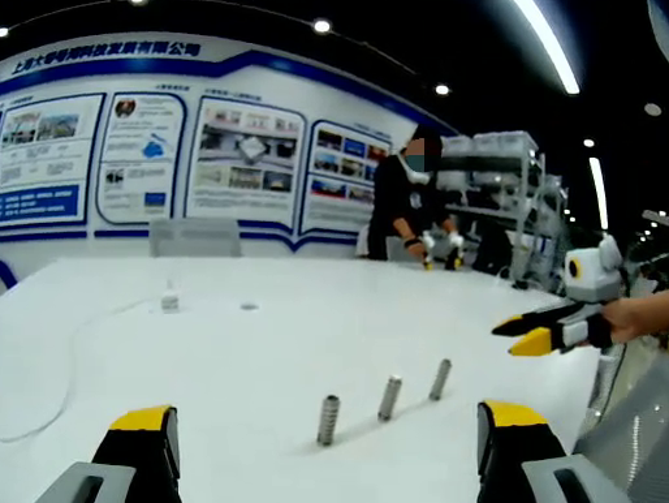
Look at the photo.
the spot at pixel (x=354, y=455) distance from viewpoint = 21 centimetres
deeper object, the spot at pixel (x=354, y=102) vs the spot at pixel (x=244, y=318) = the spot at pixel (x=354, y=102)
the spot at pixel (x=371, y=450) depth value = 22 centimetres
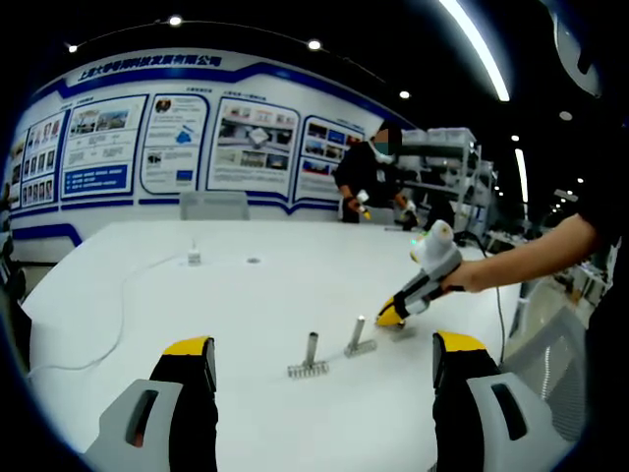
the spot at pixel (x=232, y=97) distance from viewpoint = 168 centimetres
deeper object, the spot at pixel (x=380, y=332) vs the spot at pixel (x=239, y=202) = the spot at pixel (x=239, y=202)
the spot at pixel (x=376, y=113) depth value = 269 centimetres
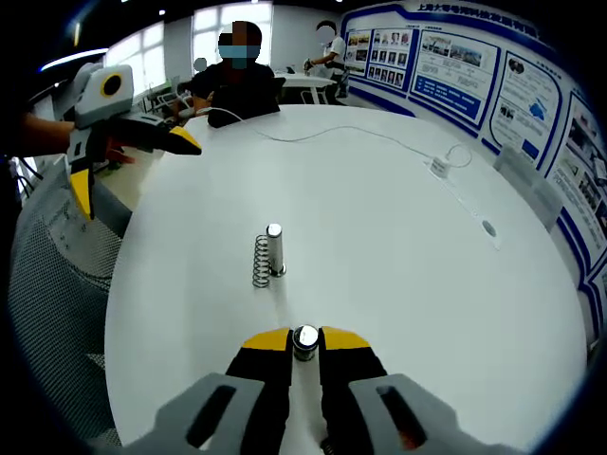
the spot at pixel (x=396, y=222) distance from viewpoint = 25 centimetres
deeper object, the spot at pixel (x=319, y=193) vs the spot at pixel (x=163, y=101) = the spot at pixel (x=163, y=101)
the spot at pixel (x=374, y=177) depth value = 31 centimetres
